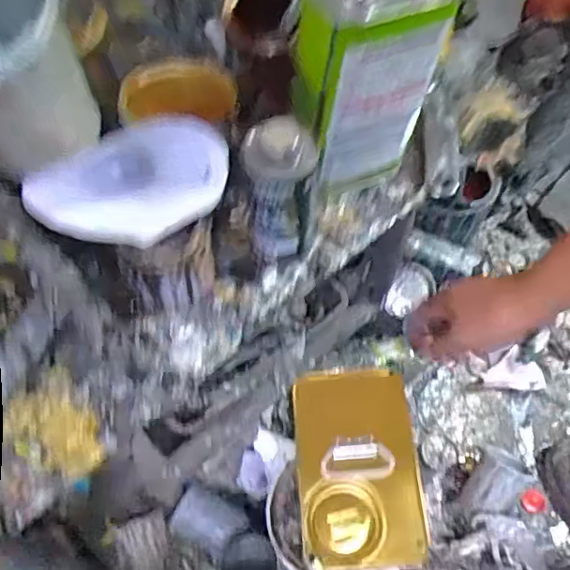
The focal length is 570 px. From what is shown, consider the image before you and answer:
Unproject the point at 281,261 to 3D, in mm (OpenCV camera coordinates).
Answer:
(-3, -20, 471)

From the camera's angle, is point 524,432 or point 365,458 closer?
point 365,458

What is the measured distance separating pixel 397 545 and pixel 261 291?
23.9 cm

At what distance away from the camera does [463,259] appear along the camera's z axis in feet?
3.251

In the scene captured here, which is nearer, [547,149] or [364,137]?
[364,137]

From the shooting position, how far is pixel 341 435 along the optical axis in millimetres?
515

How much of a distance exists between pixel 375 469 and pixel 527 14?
745 mm

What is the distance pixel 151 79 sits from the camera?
0.469m

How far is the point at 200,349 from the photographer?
1.460 ft

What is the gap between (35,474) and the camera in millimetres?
400

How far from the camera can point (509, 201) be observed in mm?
1122

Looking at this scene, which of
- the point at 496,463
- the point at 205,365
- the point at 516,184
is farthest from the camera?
the point at 516,184

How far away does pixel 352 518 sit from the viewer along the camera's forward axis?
48.4 centimetres

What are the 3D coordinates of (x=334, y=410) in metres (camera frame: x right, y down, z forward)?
(0.045, 0.115, 0.522)

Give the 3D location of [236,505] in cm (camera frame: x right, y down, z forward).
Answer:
(-7.6, 34.7, 89.3)

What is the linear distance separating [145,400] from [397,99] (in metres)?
0.297

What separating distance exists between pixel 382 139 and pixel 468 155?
12.0 centimetres

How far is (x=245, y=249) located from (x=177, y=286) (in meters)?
0.077

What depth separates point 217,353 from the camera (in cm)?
44.9

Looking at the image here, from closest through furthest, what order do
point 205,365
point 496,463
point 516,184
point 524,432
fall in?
1. point 205,365
2. point 496,463
3. point 524,432
4. point 516,184

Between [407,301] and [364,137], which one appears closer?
[364,137]

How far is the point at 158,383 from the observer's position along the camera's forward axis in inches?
16.89

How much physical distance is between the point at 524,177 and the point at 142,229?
875 millimetres
